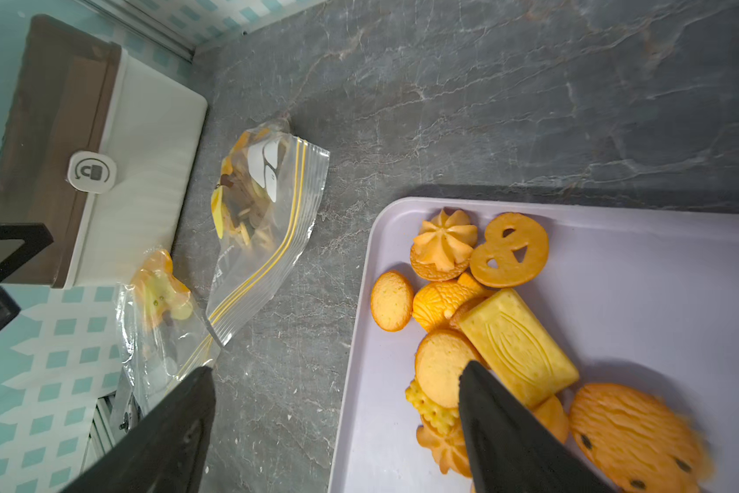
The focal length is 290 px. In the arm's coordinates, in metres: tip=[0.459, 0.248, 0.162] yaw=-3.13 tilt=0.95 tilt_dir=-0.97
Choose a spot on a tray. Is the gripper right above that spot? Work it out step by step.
Tray: pixel (641, 297)
Spot straight below the gripper: (449, 354)
Gap right in the picture ≈ 0.094 m
Gap up in the picture ≈ 0.031 m
Picture right, in the arm's axes = (cos(yaw), sin(yaw)) = (cos(-3.13), sin(-3.13)) = (-1.000, -0.012)
Picture up, in the arm's axes = (-sin(yaw), cos(yaw)) = (0.012, -1.000)
Move = gap right * picture right + gap up * picture up = 0.094 * (-1.000, -0.012) + 0.031 * (0.012, -1.000) = (-0.094, -0.032) m
Goal = tip + move = (0.459, 0.248) + (-0.094, -0.032) = (0.365, 0.216) m
Length of the move = sqrt((-0.094)^2 + (-0.032)^2) = 0.099 m
Lined up (within 0.02 m)? 0.099 >= 0.02, so no
